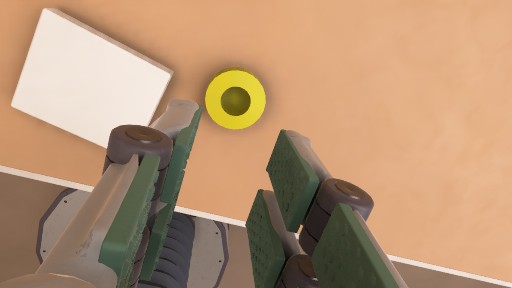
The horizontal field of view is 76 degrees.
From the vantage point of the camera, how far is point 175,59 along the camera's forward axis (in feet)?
0.856

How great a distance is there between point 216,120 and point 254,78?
4.5 centimetres

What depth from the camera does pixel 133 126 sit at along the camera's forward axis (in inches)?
3.44

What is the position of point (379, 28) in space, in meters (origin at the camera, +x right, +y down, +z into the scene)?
(0.101, -0.094, 0.266)

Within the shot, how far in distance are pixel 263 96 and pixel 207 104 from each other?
0.147 ft

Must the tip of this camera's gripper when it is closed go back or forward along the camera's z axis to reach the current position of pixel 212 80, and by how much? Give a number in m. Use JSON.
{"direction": "forward", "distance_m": 0.126}

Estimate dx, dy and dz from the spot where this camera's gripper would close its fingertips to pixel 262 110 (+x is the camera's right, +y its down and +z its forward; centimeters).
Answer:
(1.7, -4.5, 13.6)

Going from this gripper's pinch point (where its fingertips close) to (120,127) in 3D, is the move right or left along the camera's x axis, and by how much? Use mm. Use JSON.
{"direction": "left", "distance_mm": 23}

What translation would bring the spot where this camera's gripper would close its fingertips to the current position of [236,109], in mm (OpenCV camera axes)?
(-5, -47, 148)

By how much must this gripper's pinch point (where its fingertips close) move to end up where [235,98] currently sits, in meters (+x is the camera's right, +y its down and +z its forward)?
(-0.005, -0.055, 0.144)

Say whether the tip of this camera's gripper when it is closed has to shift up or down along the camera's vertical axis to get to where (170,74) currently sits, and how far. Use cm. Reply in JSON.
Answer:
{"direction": "up", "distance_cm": 7.1}

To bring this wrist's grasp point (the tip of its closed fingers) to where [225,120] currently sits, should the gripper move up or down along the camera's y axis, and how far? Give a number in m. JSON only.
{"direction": "up", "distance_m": 0.037}

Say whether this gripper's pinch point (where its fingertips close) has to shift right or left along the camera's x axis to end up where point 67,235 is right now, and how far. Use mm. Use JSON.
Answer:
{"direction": "left", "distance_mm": 19}

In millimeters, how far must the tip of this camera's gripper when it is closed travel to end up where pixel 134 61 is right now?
159

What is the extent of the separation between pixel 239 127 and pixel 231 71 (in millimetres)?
46

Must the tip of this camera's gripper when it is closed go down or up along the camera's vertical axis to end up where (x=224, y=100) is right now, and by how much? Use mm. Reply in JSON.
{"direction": "up", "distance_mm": 54}

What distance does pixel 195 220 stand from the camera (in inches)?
39.72

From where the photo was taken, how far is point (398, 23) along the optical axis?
0.266 metres

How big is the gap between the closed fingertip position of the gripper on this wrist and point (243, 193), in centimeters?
18.6

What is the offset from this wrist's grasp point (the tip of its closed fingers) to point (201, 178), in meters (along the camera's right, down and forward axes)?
(-0.039, 0.014, 0.174)
